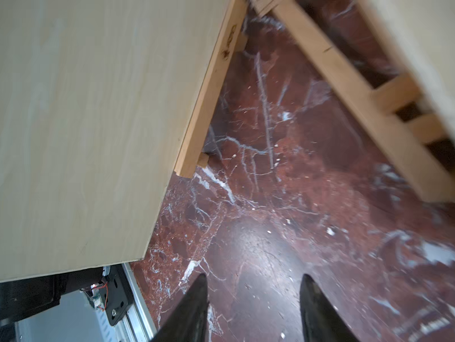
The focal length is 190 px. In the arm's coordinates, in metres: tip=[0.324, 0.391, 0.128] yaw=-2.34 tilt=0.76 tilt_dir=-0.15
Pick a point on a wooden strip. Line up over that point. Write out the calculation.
Wooden strip: pixel (426, 127)
Spot straight below the gripper: (308, 240)
Offset right in the picture ≈ 0.092 m
Offset up in the picture ≈ 0.086 m
Picture right, in the arm's axes = (cos(yaw), sin(yaw)) = (cos(-2.34), sin(-2.34)) = (-0.696, -0.718)
Picture up, in the arm's axes = (-sin(yaw), cos(yaw)) = (0.718, -0.696)
Move = offset right × picture right + offset up × picture up = 0.092 × (-0.696, -0.718) + 0.086 × (0.718, -0.696) = (-0.002, -0.126) m
Goal = tip + move = (0.324, 0.391) + (-0.002, -0.126) = (0.322, 0.265) m
Distance to move = √((-0.002)² + (-0.126)²) = 0.126 m
Lined up already (within 0.02 m)? 0.126 ≥ 0.02, so no
